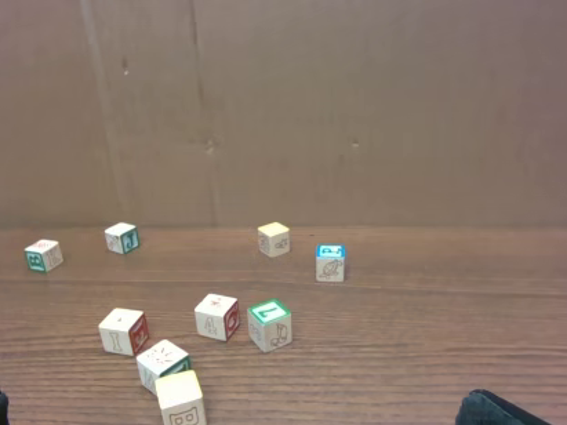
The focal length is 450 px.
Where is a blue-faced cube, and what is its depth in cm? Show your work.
Pixel: (329, 253)
Edge pixels: (331, 244), (331, 280)
Apparent size = 280 - 244 = 36 px
Physical size ≈ 3.9 cm
Distance from the camera = focal length * physical size / apparent size = 450 * 3.9 / 36 = 48.8 cm
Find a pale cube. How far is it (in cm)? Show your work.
Pixel: (180, 392)
Edge pixels: (160, 409), (201, 399)
Apparent size = sqrt((201 - 160)^2 + (409 - 399)^2) = 42 px
Physical size ≈ 2.9 cm
Distance from the camera = focal length * physical size / apparent size = 450 * 2.9 / 42 = 31.1 cm
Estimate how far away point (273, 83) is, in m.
0.556
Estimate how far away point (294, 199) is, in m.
0.616
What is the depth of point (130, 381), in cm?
37.1
